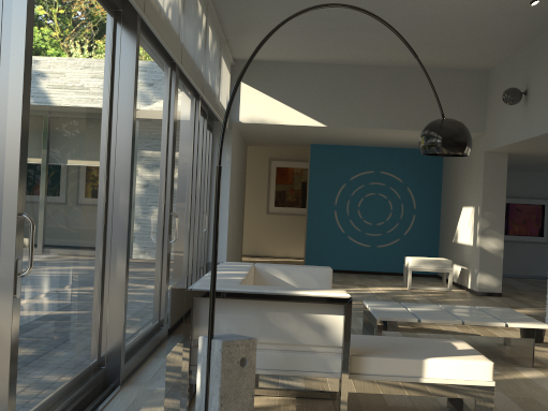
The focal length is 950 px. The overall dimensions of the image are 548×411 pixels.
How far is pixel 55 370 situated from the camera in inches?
169

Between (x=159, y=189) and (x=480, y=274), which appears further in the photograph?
(x=480, y=274)

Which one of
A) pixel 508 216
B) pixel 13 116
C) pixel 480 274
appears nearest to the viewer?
pixel 13 116

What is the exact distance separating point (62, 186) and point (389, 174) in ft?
40.8

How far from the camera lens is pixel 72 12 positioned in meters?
4.31

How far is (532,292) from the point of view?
14048 mm

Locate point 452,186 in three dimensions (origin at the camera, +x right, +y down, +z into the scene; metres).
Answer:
(2.86, -0.31, 15.36)

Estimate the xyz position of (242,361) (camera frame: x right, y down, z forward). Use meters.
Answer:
(-0.13, 0.67, 4.08)

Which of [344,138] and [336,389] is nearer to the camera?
[336,389]

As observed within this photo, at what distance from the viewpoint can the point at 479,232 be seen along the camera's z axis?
13.0 m

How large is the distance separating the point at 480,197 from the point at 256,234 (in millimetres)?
7932

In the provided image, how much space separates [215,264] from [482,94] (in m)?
9.60

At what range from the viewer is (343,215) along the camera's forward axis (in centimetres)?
1638

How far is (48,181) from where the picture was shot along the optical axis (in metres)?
4.03

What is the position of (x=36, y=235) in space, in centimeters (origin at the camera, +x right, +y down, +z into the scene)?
(-97, 12, 388)

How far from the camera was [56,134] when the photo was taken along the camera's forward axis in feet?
13.5

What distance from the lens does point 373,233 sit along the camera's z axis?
1637cm

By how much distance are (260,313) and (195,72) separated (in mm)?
4237

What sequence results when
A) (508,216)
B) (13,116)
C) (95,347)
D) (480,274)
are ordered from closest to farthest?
(13,116) → (95,347) → (480,274) → (508,216)

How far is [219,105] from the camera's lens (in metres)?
11.2

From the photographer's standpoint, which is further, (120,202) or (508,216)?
(508,216)

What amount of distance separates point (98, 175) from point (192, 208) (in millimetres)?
4005

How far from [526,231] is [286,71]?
6.67 m
